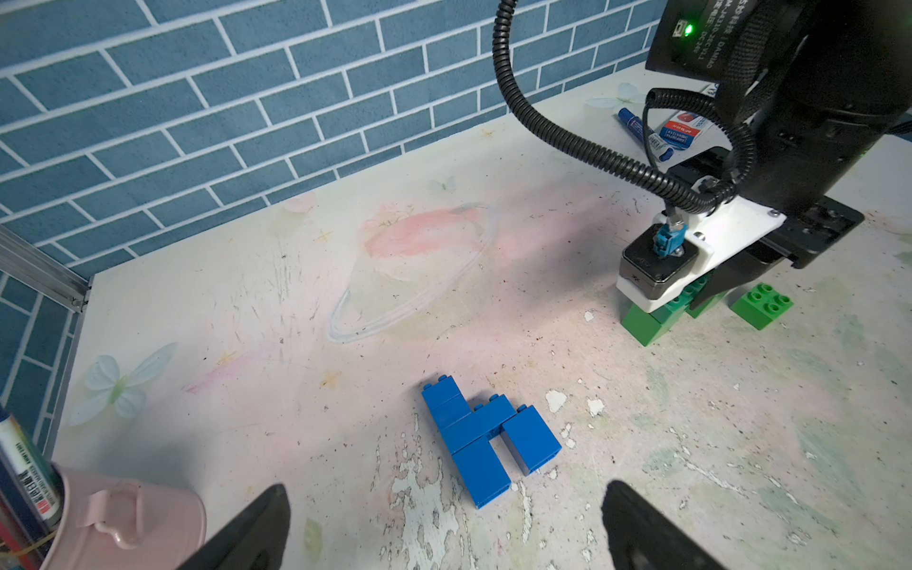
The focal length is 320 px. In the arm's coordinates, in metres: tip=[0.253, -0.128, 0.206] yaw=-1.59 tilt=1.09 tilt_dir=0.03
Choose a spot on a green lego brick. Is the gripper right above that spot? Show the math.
Green lego brick: at (764, 303)
Going straight down, the gripper lands at: (467, 527)
Gap right in the picture ≈ 0.295 m
Gap up in the picture ≈ 0.167 m
Picture right, in the arm's axes = (cos(yaw), sin(yaw)) = (cos(-1.59), sin(-1.59)) = (-0.019, -1.000)
Picture up, in the arm's axes = (-sin(yaw), cos(yaw)) = (1.000, -0.019)
Move = gap right × picture right + gap up × picture up = 0.295 × (-0.019, -1.000) + 0.167 × (1.000, -0.019) = (0.161, -0.298) m
Target = tip + move = (0.253, -0.128) + (0.161, -0.298) = (0.414, -0.426) m
Distance to move = √(0.161² + (-0.298)²) = 0.339 m
Lined up (within 0.02 m)? 0.339 ≥ 0.02, so no
